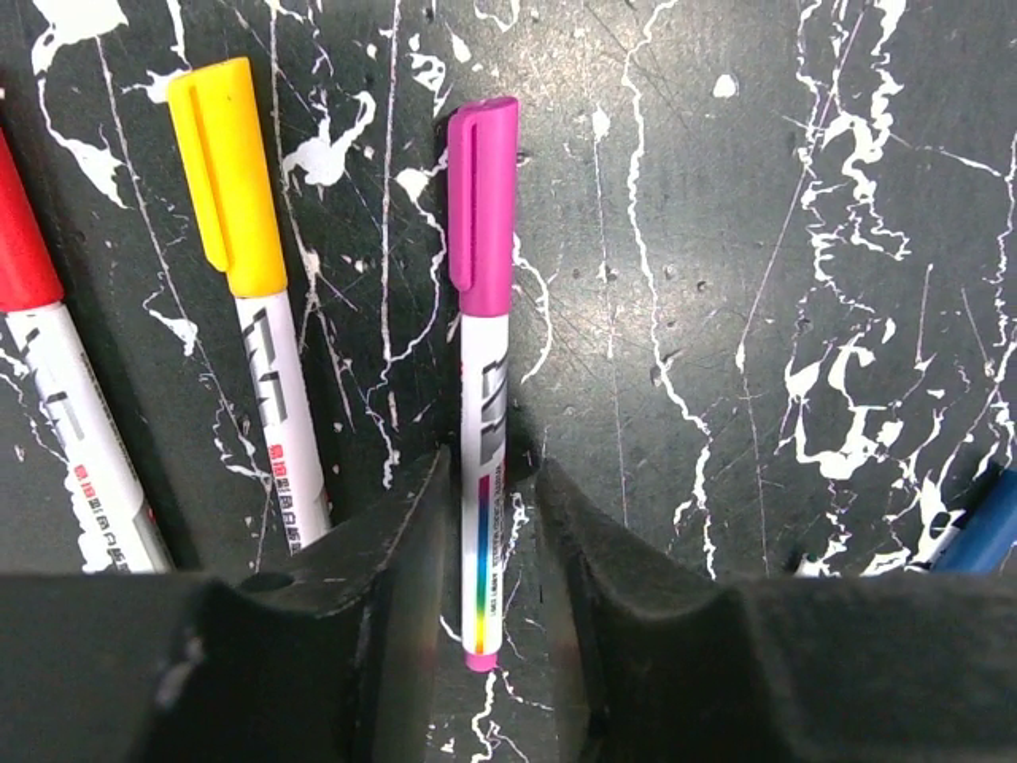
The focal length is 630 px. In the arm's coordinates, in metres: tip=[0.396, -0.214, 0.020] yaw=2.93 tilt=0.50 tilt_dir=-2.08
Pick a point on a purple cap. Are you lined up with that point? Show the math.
Purple cap: at (485, 126)
Spot straight below the gripper: (489, 464)
Offset right in the image ≈ -0.002 m
Offset up in the image ≈ 0.075 m
Image right, in the arm's axes = (cos(yaw), sin(yaw)) = (cos(2.93), sin(2.93)) = (-0.978, 0.210)
Image up, in the arm's axes = (-sin(yaw), cos(yaw)) = (-0.210, -0.978)
Move = offset right × image right + offset up × image up = -0.002 × (-0.978, 0.210) + 0.075 × (-0.210, -0.978) = (-0.014, -0.074) m
New position = tip + move = (0.396, -0.214) + (-0.014, -0.074) = (0.382, -0.288) m
Length of the move = √((-0.014)² + (-0.074)²) = 0.075 m
Lined up (within 0.02 m)? 0.075 ≥ 0.02, so no
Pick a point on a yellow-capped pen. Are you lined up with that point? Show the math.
Yellow-capped pen: at (213, 110)
Spot straight below the gripper: (489, 464)
Offset right in the image ≈ -0.048 m
Offset up in the image ≈ 0.078 m
Image right, in the arm's axes = (cos(yaw), sin(yaw)) = (cos(2.93), sin(2.93)) = (-0.978, 0.210)
Image up, in the arm's axes = (-sin(yaw), cos(yaw)) = (-0.210, -0.978)
Move = offset right × image right + offset up × image up = -0.048 × (-0.978, 0.210) + 0.078 × (-0.210, -0.978) = (0.031, -0.086) m
New position = tip + move = (0.396, -0.214) + (0.031, -0.086) = (0.427, -0.300) m
Length of the move = √(0.031² + (-0.086)²) = 0.091 m
Lined up (within 0.02 m)? 0.091 ≥ 0.02, so no
